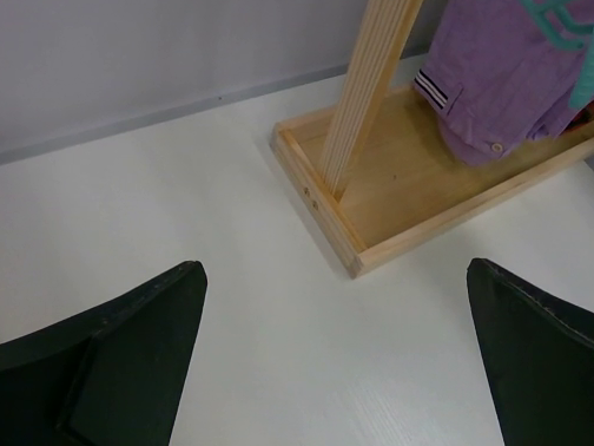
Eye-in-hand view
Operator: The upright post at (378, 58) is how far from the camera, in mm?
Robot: Approximately 418 mm
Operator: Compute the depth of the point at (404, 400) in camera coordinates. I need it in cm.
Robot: Approximately 53.4 cm
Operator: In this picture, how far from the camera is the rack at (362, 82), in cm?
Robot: Approximately 45.3 cm
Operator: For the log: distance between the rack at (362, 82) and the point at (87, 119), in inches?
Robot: Approximately 15.8 in
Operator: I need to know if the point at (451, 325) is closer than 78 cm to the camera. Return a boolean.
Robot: True
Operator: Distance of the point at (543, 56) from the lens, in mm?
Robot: Approximately 500 mm
